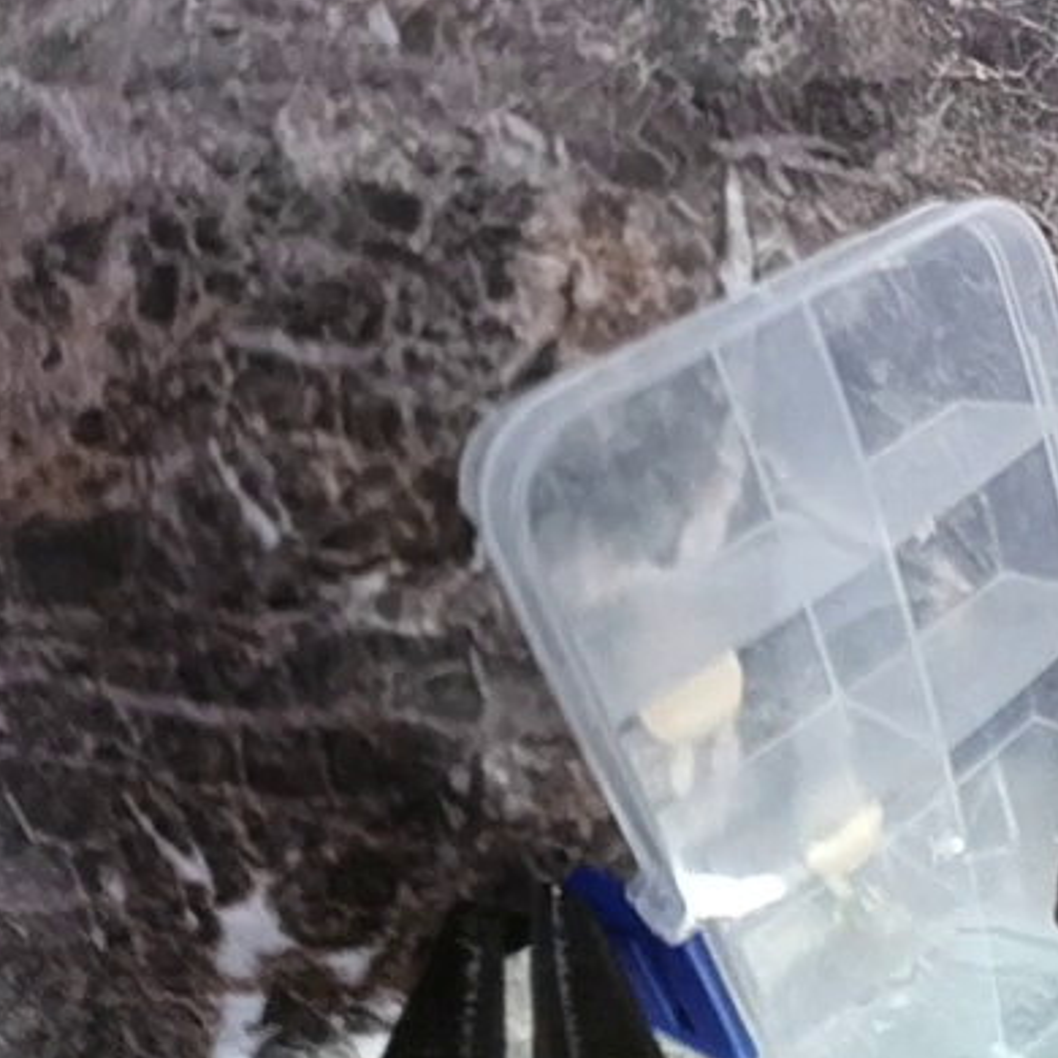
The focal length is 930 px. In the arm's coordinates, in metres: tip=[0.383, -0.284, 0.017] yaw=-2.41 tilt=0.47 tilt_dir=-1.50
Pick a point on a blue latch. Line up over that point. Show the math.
Blue latch: pixel (679, 988)
Spot straight below the gripper: (509, 916)
Offset right in the picture ≈ 0.014 m
Offset up in the picture ≈ -0.003 m
Picture right, in the arm's axes = (cos(yaw), sin(yaw)) = (cos(-2.41), sin(-2.41)) = (-0.744, -0.668)
Picture up, in the arm's axes = (-sin(yaw), cos(yaw)) = (0.668, -0.744)
Move = offset right × picture right + offset up × picture up = 0.014 × (-0.744, -0.668) + (-0.003) × (0.668, -0.744) = (-0.012, -0.007) m
New position = tip + move = (0.383, -0.284) + (-0.012, -0.007) = (0.371, -0.291) m
Length of the move = √((-0.012)² + (-0.007)²) = 0.014 m
Lined up to begin with (within 0.02 m)? 0.014 < 0.02, so yes
